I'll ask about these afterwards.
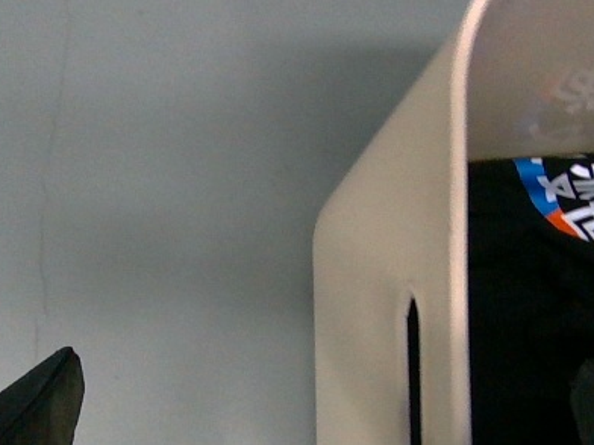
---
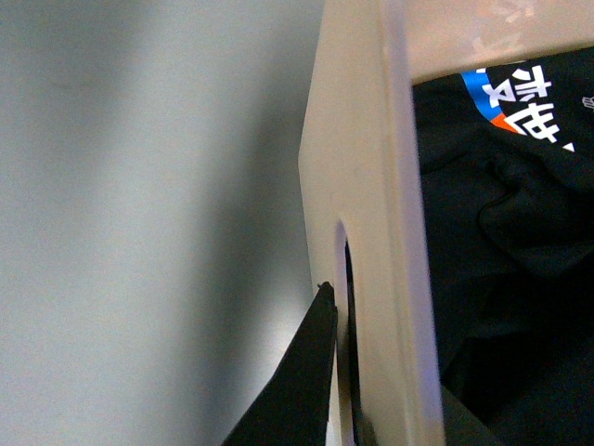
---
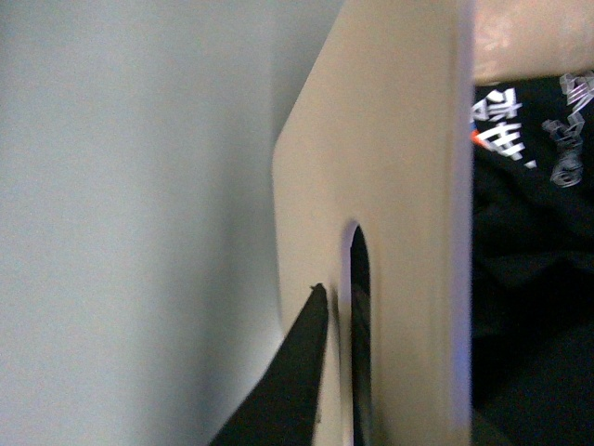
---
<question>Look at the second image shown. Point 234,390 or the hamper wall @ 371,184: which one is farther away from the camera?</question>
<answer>Point 234,390.</answer>
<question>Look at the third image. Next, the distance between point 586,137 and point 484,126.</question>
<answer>68 millimetres.</answer>
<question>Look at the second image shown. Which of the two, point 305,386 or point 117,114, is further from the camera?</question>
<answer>Point 117,114.</answer>
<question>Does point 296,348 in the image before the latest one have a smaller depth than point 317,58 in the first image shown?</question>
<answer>Yes.</answer>
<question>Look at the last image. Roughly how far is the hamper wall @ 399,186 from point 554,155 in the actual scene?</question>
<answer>260 millimetres.</answer>
